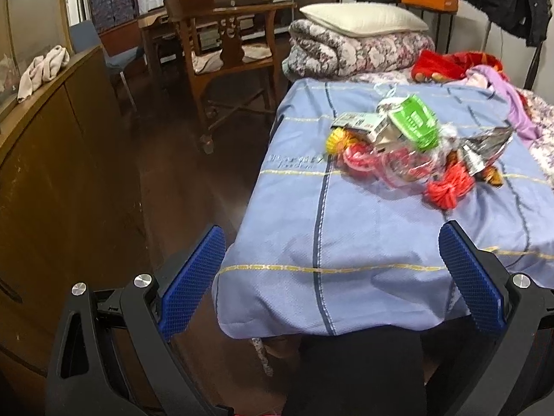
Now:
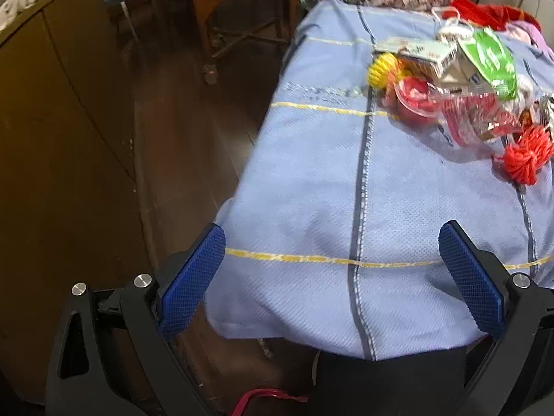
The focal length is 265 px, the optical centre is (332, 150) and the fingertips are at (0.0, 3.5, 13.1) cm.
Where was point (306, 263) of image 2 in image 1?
[285, 271]
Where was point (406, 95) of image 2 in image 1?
[350, 158]
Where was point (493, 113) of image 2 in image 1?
[413, 161]
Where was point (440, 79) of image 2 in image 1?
[375, 142]
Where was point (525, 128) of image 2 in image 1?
[447, 166]
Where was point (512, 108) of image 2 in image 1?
[438, 153]
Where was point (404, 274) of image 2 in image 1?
[353, 276]
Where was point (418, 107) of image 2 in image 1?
[359, 165]
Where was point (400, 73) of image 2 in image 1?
[348, 141]
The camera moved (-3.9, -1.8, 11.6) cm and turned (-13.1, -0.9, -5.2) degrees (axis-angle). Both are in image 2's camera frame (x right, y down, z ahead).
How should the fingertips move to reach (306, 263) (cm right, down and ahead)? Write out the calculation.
Match in image 1: (285, 271)
Lens distortion: too large to triangulate
Estimated depth ≈ 17.9 cm
Right of the camera ≈ -1.9 cm
Down from the camera ≈ 8.2 cm
From the fingertips = (right, down, depth) - fingertips = (-1.9, 8.2, 17.9) - (0.0, 3.5, 13.1) = (-1.9, 4.7, 4.8) cm
Between the fingers? no
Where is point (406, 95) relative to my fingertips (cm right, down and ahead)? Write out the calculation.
Match in image 1: (350, 158)
Lens distortion: small
Without the rotation = (350, 158) rotated by (13.1, 0.9, 5.2) degrees = (357, 99)
Shift in x = 357 - 406 = -49 px
Pixels from centre = 357 - 332 = 25 px
Depth = (focal length × move right - pixels from centre × move ahead) / shift = (265 × (-3.9) - 25 × 11.6) / (-49) = (-1033.5 - 290) / (-49) = -1323.5 / (-49) = 27.0 cm
Right of the camera ≈ 7.8 cm
Down from the camera ≈ -5.8 cm
From the fingertips = (right, down, depth) - fingertips = (7.8, -5.8, 27.0) - (0.0, 3.5, 13.1) = (7.8, -9.3, 13.9) cm
Between the fingers? no
